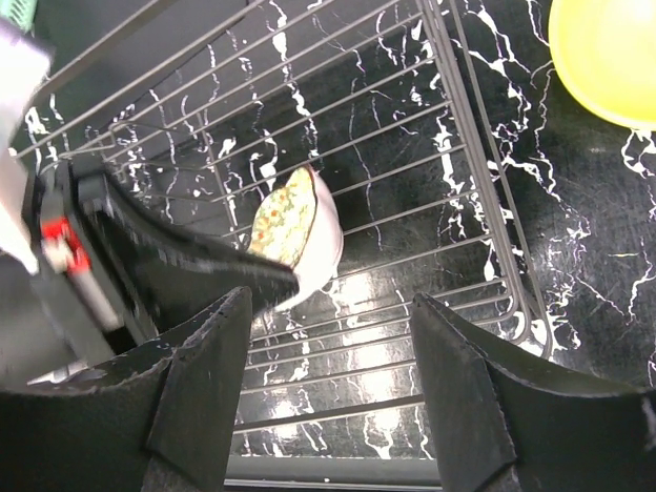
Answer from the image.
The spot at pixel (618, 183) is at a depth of 25 cm.
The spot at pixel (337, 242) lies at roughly 24 cm from the camera.
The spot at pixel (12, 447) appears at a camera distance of 5 cm.
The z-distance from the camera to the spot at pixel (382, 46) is 30 cm.
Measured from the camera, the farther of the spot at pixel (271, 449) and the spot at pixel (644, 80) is the spot at pixel (271, 449).
